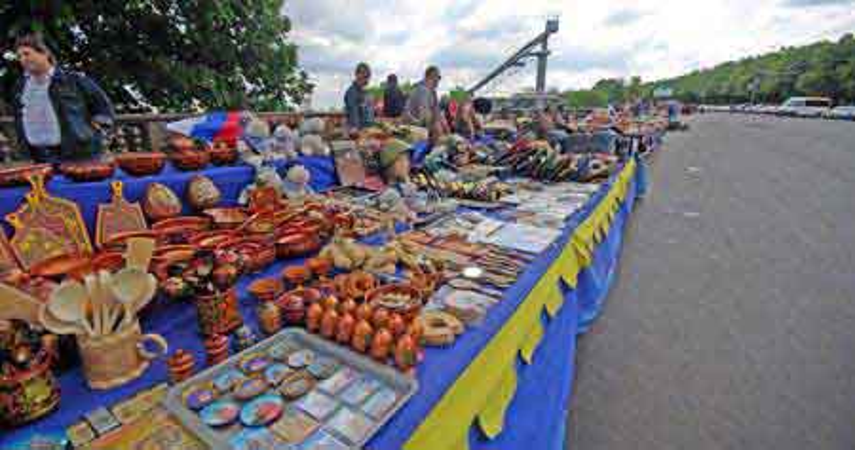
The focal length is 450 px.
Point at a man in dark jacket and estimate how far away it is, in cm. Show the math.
Location: (57, 107)
Opposite edges: (21, 37), (84, 158)
Apparent size = √((84 − 21)² + (158 − 37)²) = 136 px
Actual size ≈ 80.0 cm
Distance = focal length × actual size / apparent size = 450 × 80.0 / 136 = 264.7 cm
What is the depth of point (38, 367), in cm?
121.2
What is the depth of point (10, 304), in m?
1.304
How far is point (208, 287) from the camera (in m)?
1.540
